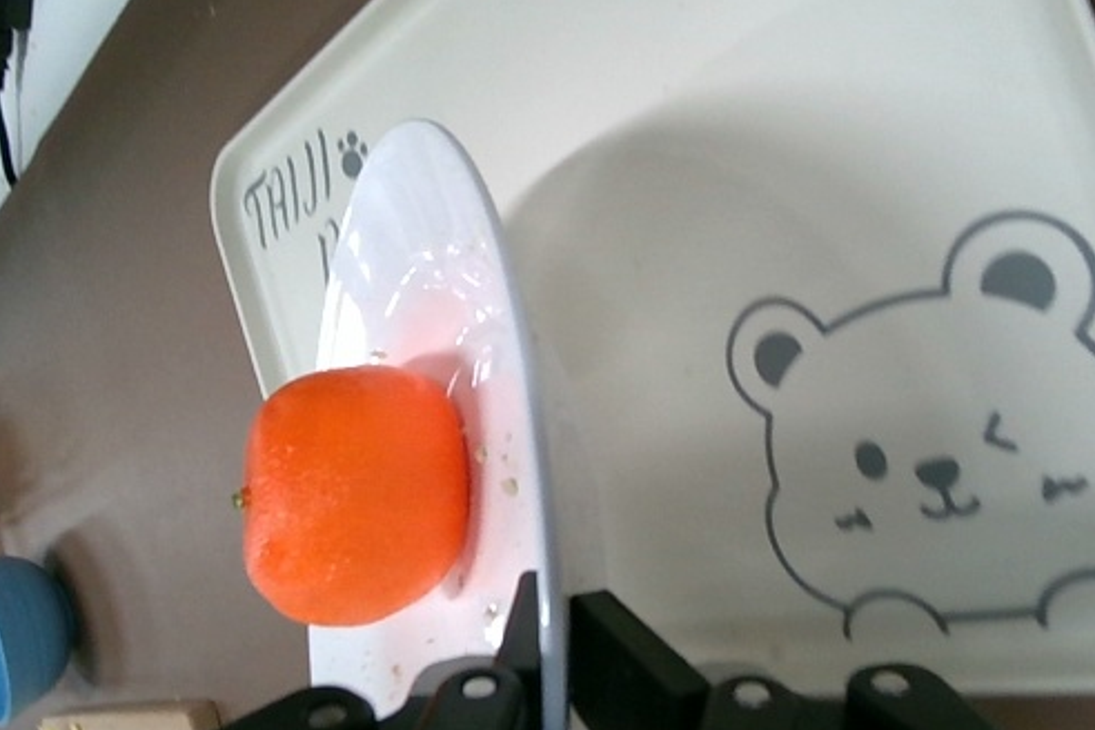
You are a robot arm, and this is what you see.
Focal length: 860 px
Q: After spinning the image a full circle, would the orange at (354,499) lie left or right of centre?
A: left
Q: Which side should I shove the orange at (354,499) from, right or left, so it slides out of the frame across the more distant side edge?
A: left
